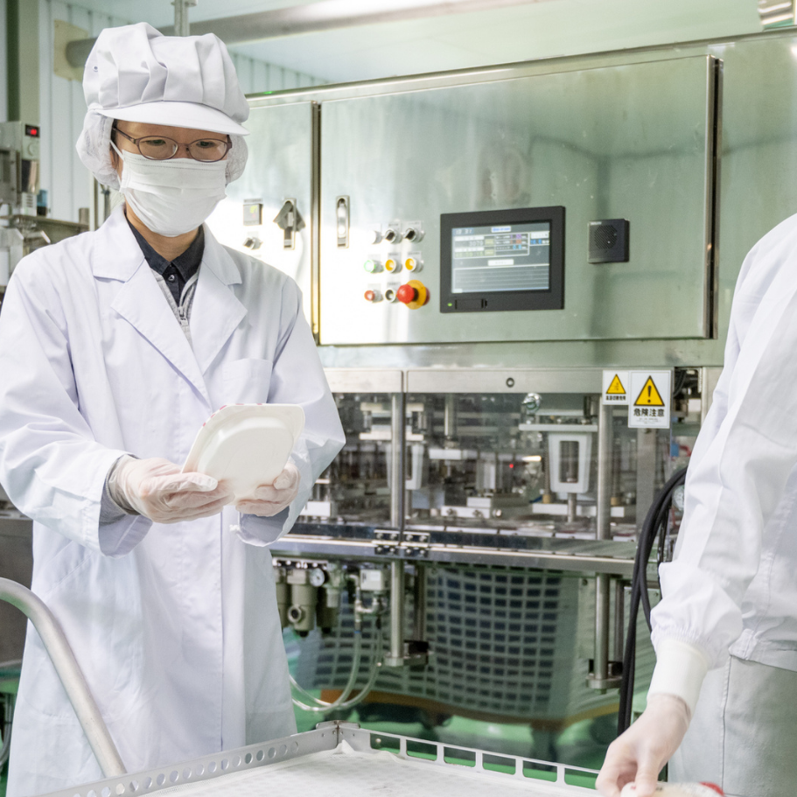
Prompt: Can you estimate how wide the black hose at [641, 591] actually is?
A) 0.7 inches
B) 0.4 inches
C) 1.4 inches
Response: C

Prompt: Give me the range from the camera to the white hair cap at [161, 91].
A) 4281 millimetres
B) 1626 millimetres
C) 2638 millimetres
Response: C

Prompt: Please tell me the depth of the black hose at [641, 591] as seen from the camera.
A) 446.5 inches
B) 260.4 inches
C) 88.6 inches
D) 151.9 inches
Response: D

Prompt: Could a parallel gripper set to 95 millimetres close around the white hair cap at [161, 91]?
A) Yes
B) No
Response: B

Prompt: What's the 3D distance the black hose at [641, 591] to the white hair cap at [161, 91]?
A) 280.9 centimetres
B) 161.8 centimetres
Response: B

